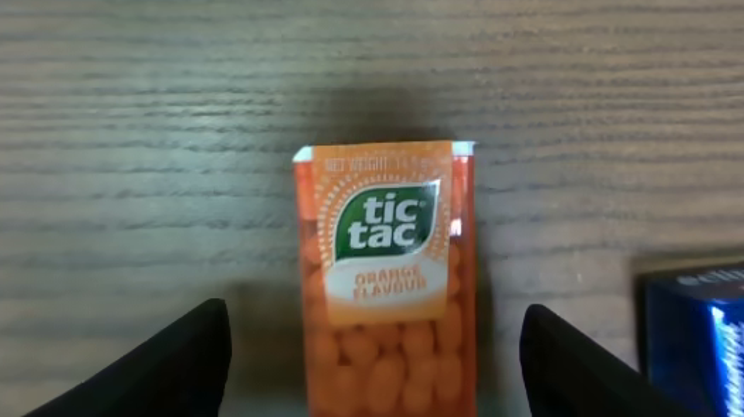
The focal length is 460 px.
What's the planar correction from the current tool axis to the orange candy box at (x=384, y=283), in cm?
right: 0.3, up: 2.2
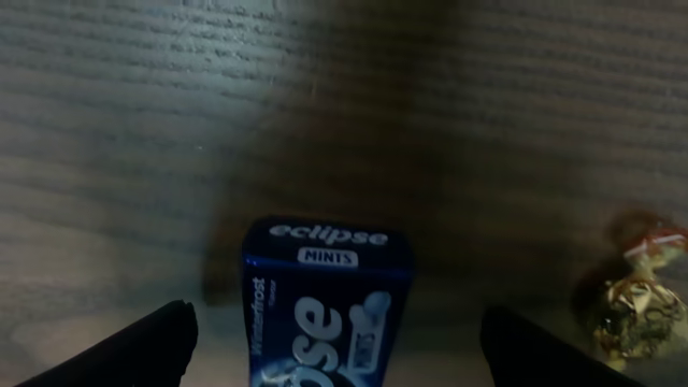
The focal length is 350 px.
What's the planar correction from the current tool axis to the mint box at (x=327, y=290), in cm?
left: 0.3, up: 2.2
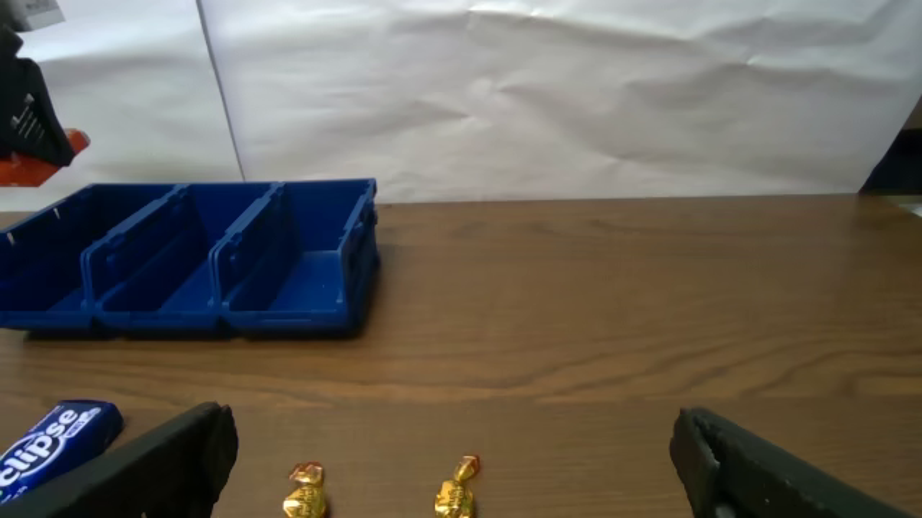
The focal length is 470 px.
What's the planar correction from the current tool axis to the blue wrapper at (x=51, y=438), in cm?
left: 24.1, down: 14.6
